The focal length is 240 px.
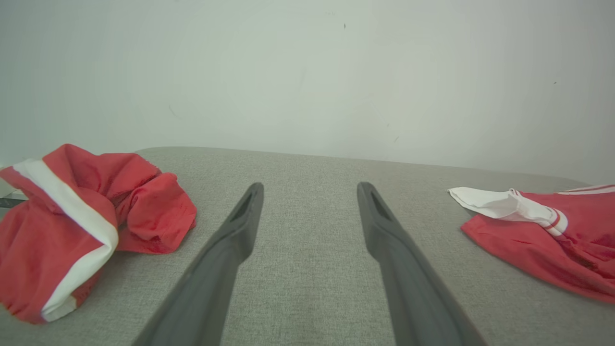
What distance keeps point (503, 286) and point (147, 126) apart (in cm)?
73.4

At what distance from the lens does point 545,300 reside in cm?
20.9

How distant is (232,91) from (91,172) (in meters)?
0.398

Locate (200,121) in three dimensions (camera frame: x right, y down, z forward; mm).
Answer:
(-268, -116, 584)

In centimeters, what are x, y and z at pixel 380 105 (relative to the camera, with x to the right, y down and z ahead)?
(18.3, -15.6, 57.7)

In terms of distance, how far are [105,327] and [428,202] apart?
364 mm

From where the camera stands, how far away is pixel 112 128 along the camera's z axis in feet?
1.915

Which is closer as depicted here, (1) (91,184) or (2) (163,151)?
(1) (91,184)

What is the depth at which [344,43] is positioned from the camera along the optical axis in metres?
0.514

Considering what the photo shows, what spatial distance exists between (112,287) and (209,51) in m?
0.489

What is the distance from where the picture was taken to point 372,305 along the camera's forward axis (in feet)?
0.630

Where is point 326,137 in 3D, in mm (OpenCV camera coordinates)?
(52, -79, 610)

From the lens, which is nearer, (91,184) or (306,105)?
(91,184)

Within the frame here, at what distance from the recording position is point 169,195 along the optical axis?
0.234 meters

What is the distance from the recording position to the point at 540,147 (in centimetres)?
64.2

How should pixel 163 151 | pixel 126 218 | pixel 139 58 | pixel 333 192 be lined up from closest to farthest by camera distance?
pixel 126 218 < pixel 333 192 < pixel 163 151 < pixel 139 58

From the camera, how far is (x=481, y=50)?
0.527 metres

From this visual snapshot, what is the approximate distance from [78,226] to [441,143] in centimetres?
71.8

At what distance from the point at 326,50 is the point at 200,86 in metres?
0.307

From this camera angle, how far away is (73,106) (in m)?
0.556

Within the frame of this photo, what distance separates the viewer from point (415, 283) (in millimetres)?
61

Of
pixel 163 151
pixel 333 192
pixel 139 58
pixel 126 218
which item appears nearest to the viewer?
pixel 126 218

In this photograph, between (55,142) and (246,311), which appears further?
(55,142)
